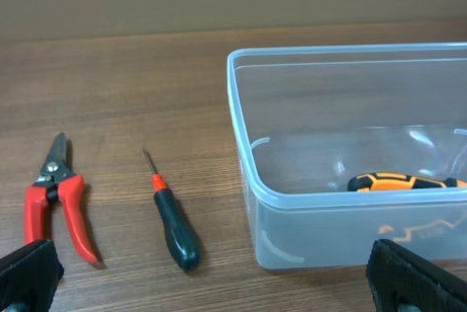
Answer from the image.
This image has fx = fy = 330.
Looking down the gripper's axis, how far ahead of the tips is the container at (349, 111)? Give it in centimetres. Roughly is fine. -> roughly 26 cm
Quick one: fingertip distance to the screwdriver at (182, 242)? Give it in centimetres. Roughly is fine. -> roughly 16 cm
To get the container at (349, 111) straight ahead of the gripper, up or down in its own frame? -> down
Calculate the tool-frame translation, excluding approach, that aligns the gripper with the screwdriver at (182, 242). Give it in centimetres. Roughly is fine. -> left by 2 cm, down by 11 cm
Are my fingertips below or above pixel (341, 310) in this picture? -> above
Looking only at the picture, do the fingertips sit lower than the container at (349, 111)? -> yes
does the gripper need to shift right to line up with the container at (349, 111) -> yes
